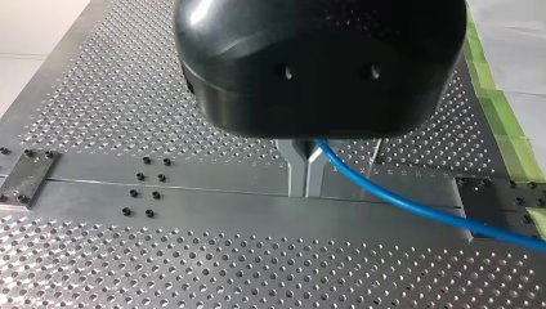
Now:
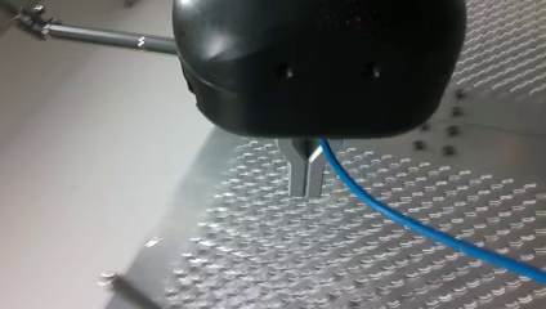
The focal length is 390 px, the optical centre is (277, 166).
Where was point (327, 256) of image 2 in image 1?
out of view
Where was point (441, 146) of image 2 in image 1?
[145, 210]
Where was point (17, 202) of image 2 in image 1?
out of view
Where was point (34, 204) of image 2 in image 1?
out of view
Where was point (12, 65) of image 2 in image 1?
out of view
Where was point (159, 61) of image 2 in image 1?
out of view
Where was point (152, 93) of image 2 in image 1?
out of view
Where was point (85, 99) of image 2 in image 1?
out of view
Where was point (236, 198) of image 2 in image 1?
out of view
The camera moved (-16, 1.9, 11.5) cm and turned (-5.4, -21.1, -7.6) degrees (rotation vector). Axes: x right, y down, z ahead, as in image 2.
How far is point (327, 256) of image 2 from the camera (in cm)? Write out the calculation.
In image 1: out of view, so can't triangulate
Estimated depth ≈ 38.2 cm
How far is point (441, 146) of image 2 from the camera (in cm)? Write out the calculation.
In image 1: (145, 210)
Lens distortion: small
Without the rotation = (145, 210) rotated by (5.4, 21.1, 7.6) degrees = (291, 164)
Parallax in x = 291 - 441 = -150 px
Pixels from centre = 291 - 277 = 14 px
Depth = (focal length * move right - pixels from centre * move ahead) / parallax = (390 * (-16) - 14 * 11.5) / (-150) = (-6240 - 161) / (-150) = -6401 / (-150) = 42.7 cm
